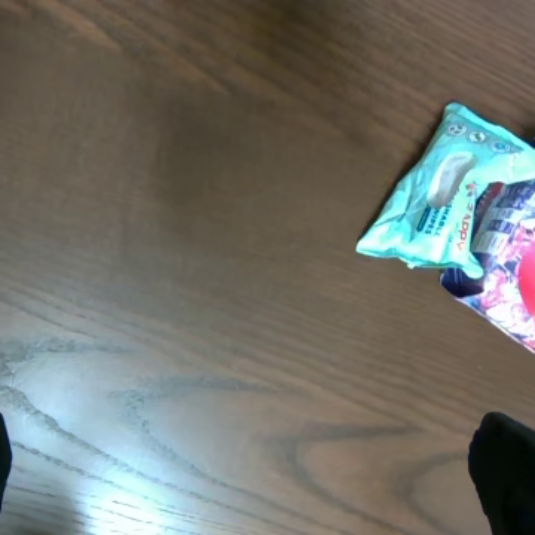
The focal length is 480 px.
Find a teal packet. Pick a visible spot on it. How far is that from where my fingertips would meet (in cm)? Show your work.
Where the fingertips would meet: at (234, 439), depth ≈ 9.5 cm
Teal packet: at (419, 232), depth ≈ 31.5 cm
Ahead = object depth - fingertip depth = 31.5 - 9.5 = 22.0 cm
Right of the fingertips ≈ 11.9 cm
Down from the fingertips ≈ -5.7 cm
Distance = √(ahead² + right² + down²) = √(22.0² + 11.9² + (-5.7)²) = 25.7 cm
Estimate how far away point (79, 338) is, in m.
0.313
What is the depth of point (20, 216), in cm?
30.4
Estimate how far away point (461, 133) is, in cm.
31.9
